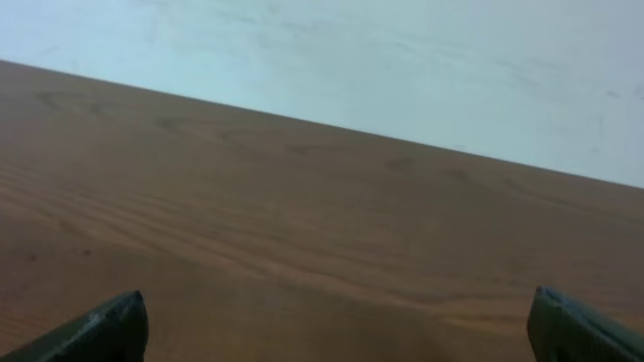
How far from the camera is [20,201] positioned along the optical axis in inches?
14.52

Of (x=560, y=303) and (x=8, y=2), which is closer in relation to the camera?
(x=560, y=303)

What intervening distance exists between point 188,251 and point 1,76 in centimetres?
51.6

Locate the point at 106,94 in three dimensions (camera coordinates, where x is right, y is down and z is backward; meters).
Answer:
(-0.330, -0.133, -0.604)

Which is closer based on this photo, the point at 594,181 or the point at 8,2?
the point at 594,181

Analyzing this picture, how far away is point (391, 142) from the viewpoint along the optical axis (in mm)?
584

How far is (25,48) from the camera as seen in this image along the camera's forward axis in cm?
65.3

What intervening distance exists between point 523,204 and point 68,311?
18.83 inches

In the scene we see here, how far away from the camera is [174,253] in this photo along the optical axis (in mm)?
337

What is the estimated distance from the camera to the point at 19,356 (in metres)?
0.07

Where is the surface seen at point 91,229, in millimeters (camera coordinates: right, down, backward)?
(-203, 43, -349)

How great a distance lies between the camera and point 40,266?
1.008ft

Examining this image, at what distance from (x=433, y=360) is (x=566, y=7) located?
459 millimetres

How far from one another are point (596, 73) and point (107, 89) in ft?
2.35

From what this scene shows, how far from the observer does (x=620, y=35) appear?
47.6 cm

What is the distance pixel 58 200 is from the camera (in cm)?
37.7

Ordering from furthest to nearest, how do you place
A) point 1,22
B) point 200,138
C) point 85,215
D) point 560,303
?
point 1,22 → point 200,138 → point 85,215 → point 560,303
